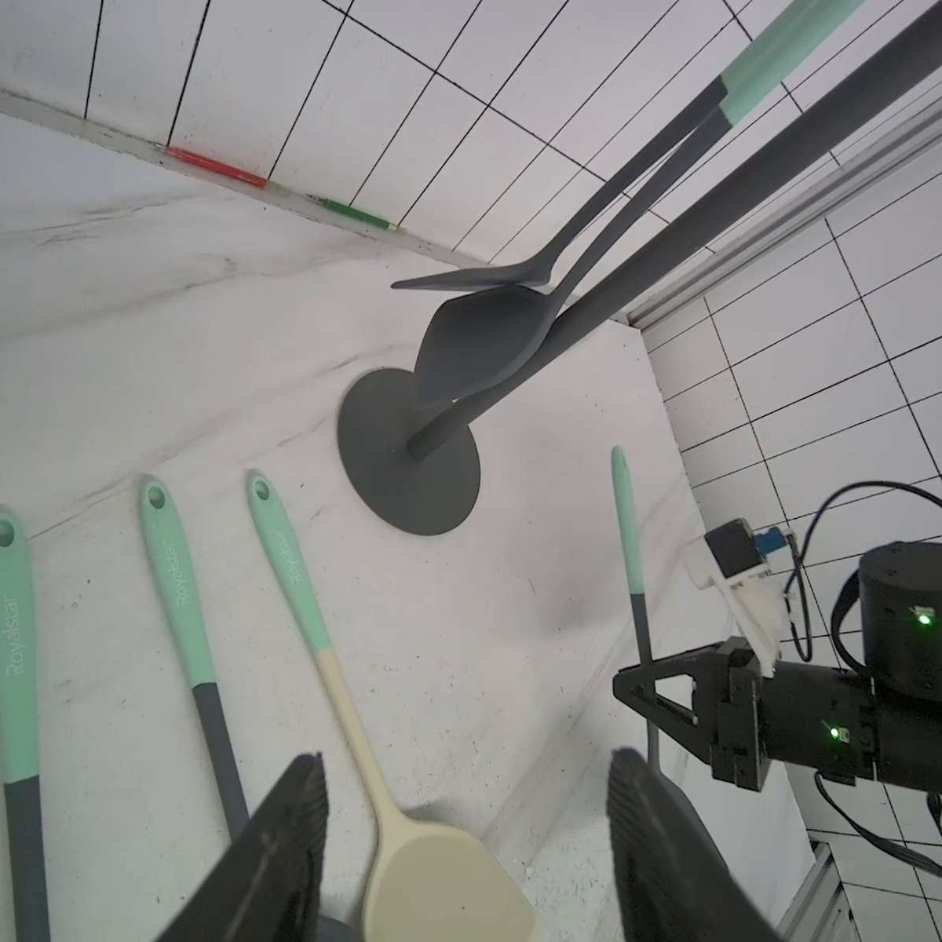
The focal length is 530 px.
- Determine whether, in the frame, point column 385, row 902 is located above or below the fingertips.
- below
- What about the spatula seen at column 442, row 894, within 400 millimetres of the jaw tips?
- yep
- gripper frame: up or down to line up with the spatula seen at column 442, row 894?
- down
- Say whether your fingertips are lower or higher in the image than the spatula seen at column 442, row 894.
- higher
